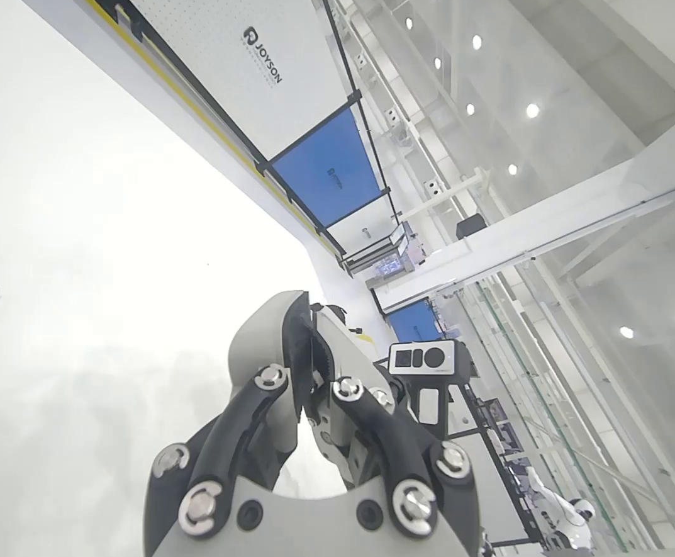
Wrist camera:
The range from the camera to the point at (281,63) is 78.1 inches.
The range from the camera to the point at (150,437) is 7.1 inches.
The range from the camera to the point at (25,228) is 6.7 inches.
The range from the camera to the point at (414,223) is 197.8 inches.
The range from the camera to the point at (535,233) is 118.8 inches.
